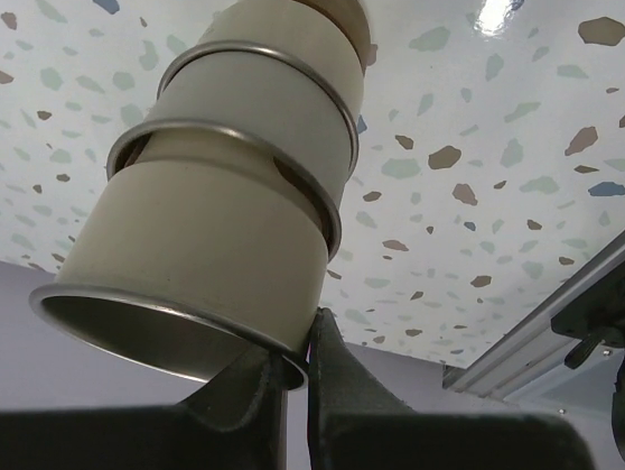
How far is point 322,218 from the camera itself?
0.435 ft

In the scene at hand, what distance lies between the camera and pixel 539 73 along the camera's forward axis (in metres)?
0.207

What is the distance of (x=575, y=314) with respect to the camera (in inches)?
13.85

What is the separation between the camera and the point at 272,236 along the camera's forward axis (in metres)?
0.109

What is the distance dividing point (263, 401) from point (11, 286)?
22.41 inches

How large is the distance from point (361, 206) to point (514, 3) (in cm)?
15.7

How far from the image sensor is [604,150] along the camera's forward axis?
23.2cm

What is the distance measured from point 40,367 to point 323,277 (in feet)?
1.560

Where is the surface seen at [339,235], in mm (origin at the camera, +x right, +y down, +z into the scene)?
(9, 0, 141)

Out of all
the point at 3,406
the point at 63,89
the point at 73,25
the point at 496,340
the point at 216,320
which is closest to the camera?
the point at 216,320

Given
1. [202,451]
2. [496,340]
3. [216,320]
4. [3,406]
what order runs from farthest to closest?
1. [3,406]
2. [496,340]
3. [216,320]
4. [202,451]

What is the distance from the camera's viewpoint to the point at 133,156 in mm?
134

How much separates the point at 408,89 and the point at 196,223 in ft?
0.545

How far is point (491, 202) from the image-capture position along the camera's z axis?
28.0 cm

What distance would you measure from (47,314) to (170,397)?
1.290 feet

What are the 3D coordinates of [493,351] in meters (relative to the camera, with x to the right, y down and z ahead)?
(0.184, 0.119, 0.435)

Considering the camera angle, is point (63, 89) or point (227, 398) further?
point (63, 89)

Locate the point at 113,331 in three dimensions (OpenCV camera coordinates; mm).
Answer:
(-65, 31, 144)

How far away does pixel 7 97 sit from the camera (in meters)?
0.295

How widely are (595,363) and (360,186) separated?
1.016 feet

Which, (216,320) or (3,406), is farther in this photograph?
(3,406)

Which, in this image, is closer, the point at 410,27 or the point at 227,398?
the point at 227,398

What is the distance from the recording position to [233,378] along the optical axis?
0.086m
